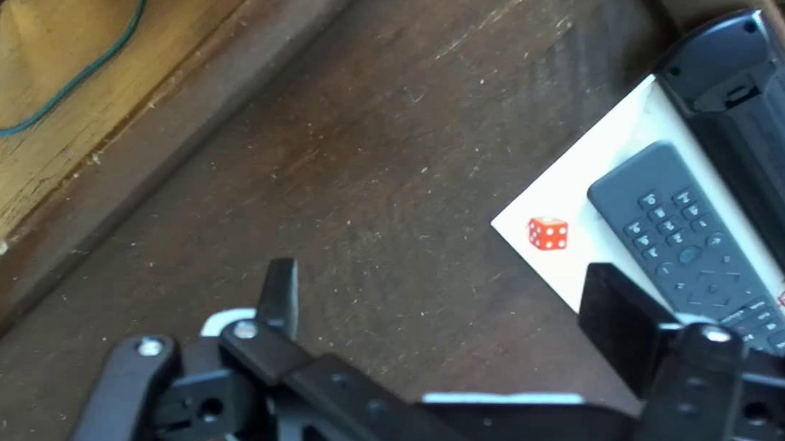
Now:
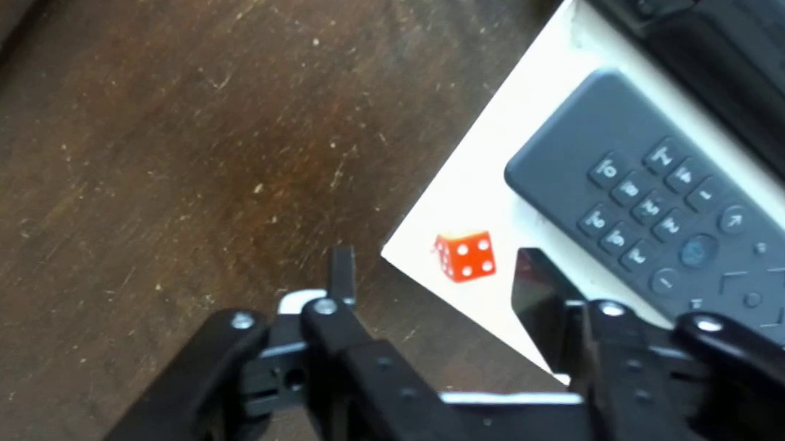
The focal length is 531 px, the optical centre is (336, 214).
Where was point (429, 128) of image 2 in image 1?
[539, 148]
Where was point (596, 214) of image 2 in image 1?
[636, 224]
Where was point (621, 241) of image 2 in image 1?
[646, 242]
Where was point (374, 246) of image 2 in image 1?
[487, 217]
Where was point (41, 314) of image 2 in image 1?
[273, 228]
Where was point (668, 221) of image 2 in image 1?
[677, 235]
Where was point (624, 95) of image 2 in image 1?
[670, 158]
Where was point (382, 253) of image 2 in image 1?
[491, 223]
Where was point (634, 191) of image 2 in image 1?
[662, 214]
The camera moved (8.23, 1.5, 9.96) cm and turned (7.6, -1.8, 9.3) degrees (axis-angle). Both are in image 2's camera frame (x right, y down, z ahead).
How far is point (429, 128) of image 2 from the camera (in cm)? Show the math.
Match in image 1: (539, 148)
Lens distortion: small
Without the rotation = (539, 148) rotated by (-7.6, 1.8, -9.3) degrees = (548, 185)
Shift in x = 548 − 429 = 119 px
Pixels from centre = 548 − 336 = 212 px
Depth = (focal length × move right − pixels from centre × move ahead) / shift = (531 × 8.23 − 212 × 9.96) / 119 = (4370.13 − 2111.52) / 119 = 2258.61 / 119 = 19.0 cm
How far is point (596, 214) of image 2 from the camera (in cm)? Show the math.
Match in image 1: (636, 224)
Lens distortion: small
Without the rotation = (636, 224) rotated by (-7.6, 1.8, -9.3) degrees = (663, 244)
Shift in x = 663 − 596 = 67 px
Pixels from centre = 663 − 336 = 327 px
Depth = (focal length × move right − pixels from centre × move ahead) / shift = (531 × 8.23 − 327 × 9.96) / 67 = (4370.13 − 3256.92) / 67 = 1113.21 / 67 = 16.6 cm
